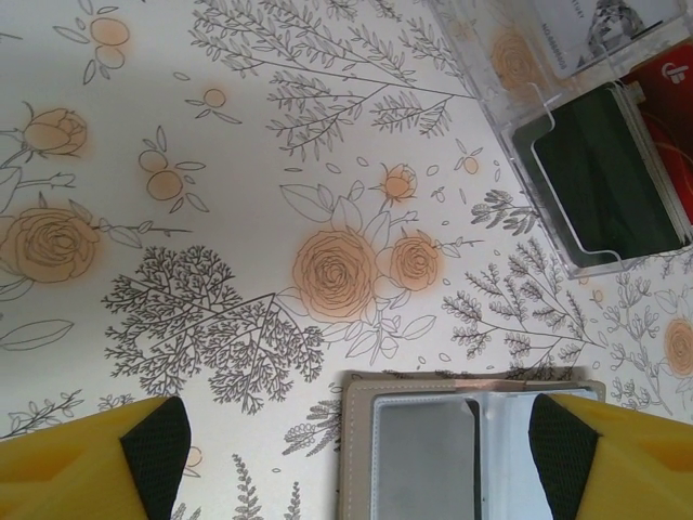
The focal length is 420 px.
### How far from the camera would you say the point at [547, 377] is (m)? Return JSON.
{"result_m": 0.23}

### From where the camera is, is the point at [4, 143] the more distant one compared to the point at [373, 167]? Return JSON.
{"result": false}

### Depth of the point at [298, 122] from the viewer (m)? Return JSON.
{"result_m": 0.19}

### How far into the scene is the point at [206, 285], counting from the camera (m)? Return JSON.
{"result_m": 0.16}

### i need the depth for the point at [329, 488]
(in m) Return JSON.
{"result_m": 0.18}

